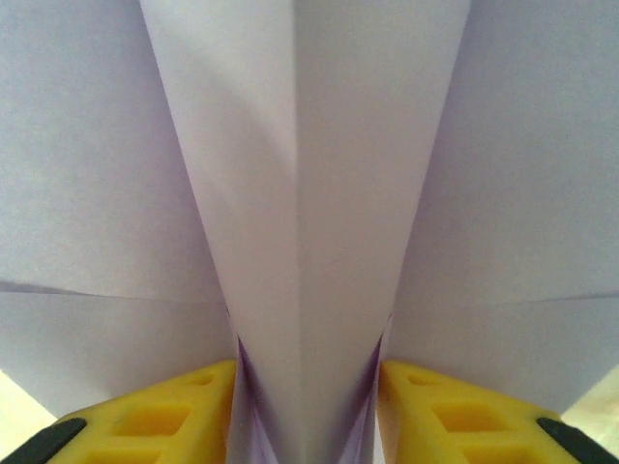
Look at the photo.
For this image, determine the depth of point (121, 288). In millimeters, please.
I'd estimate 86 millimeters.

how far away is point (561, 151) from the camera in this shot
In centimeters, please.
The depth is 7.8 centimeters.

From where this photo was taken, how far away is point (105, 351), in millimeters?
Its depth is about 90 millimeters.

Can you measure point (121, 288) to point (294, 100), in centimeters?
Estimated: 5.9 centimeters.

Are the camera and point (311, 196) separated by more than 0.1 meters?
No.

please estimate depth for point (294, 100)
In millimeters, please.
The depth is 60 millimeters.

